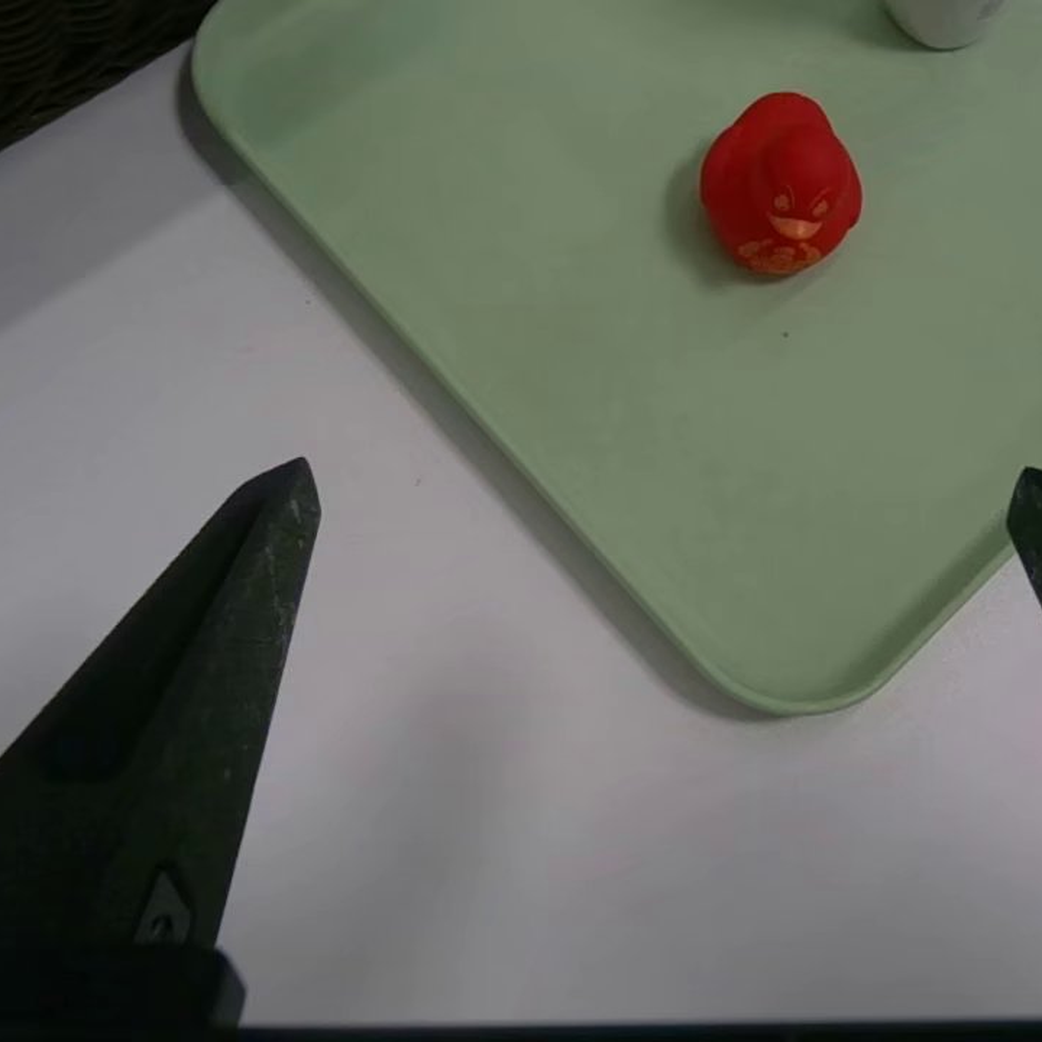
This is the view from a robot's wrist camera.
Can I get the width of the red duck in centimeters?
Answer:
4.2 centimeters
Estimate the true distance between the red duck seen at (779, 185) and the green tray seen at (973, 375). (Unit: centimeters)
Answer:
8.3 centimeters
